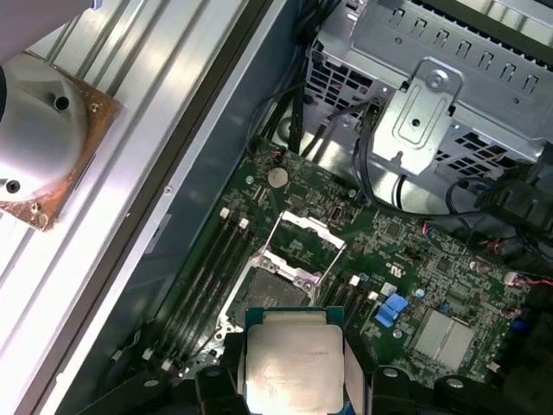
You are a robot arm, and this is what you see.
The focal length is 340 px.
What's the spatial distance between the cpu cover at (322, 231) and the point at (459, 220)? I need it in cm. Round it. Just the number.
15
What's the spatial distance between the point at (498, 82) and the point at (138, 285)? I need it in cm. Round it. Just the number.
31
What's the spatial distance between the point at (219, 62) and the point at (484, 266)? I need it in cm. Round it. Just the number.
29
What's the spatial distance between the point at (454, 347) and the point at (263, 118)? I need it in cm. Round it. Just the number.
28
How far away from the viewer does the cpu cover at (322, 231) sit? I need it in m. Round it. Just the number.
0.28
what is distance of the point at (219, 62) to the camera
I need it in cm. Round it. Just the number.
19
